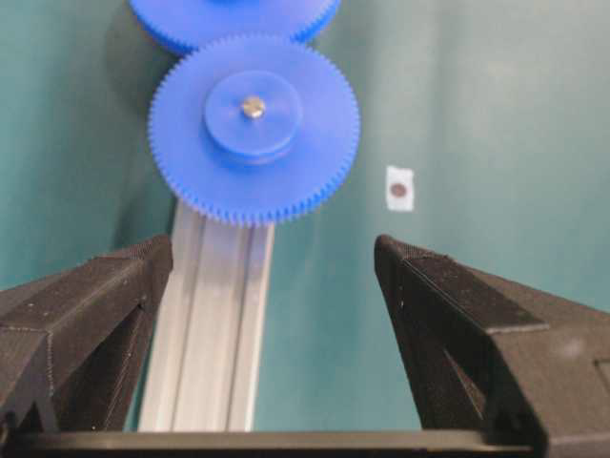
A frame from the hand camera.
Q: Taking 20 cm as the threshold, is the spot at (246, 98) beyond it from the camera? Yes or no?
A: Yes
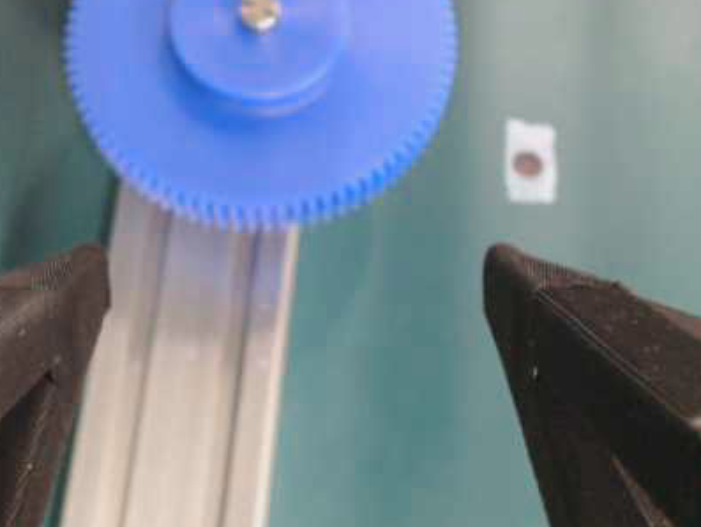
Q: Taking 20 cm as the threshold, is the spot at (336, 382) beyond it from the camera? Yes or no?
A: Yes
